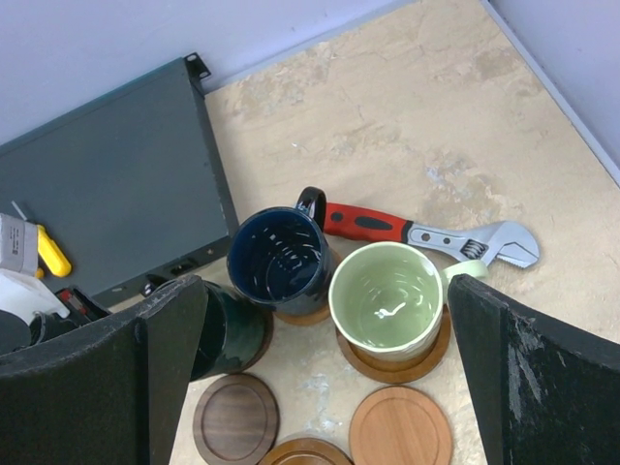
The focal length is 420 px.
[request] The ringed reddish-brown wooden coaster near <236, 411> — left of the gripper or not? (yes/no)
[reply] yes
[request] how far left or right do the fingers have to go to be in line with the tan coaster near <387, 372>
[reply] right by 0.053 meters
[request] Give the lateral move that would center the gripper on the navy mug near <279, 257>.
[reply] left by 0.053 meters
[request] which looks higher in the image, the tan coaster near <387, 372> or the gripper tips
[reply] the gripper tips
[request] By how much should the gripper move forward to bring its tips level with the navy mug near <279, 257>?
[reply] 0.179 meters
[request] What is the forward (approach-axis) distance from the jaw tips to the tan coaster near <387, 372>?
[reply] 0.064 meters
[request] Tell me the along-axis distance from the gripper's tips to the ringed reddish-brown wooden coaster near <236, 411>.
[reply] 0.043 meters
